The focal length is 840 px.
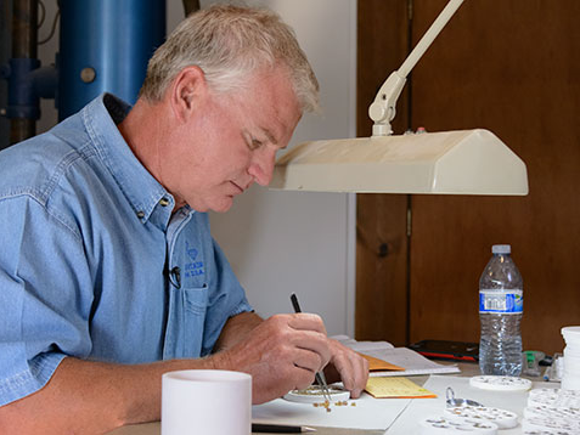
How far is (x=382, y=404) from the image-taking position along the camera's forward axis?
1.36 m

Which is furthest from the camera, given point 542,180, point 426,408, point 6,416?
point 542,180

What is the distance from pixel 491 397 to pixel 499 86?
1667 mm

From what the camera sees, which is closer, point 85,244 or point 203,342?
point 85,244

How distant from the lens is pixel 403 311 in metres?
3.02

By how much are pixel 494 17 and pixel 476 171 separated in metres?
1.88

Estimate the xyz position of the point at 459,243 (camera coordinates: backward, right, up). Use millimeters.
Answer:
(-2936, 586, -91)

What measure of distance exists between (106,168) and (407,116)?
70.4 inches

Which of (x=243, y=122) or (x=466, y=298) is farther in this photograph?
(x=466, y=298)

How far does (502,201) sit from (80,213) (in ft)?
6.40

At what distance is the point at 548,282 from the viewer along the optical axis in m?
2.82

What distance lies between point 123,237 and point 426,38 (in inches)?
24.3

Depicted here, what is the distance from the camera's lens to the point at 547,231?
9.27 feet

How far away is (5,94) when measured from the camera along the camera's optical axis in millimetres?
2597

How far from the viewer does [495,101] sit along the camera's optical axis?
287cm

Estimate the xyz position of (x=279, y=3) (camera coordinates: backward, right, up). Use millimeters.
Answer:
(-2983, -39, 761)

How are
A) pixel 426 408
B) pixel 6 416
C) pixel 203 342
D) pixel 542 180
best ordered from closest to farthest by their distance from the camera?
pixel 6 416 → pixel 426 408 → pixel 203 342 → pixel 542 180

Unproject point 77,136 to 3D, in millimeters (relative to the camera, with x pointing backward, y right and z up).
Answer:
(-1371, -349, 133)

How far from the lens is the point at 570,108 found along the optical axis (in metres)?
2.78

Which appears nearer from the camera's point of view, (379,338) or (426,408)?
(426,408)

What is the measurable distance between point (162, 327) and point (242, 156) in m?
0.33

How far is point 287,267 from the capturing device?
302 cm

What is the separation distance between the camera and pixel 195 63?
53.7 inches
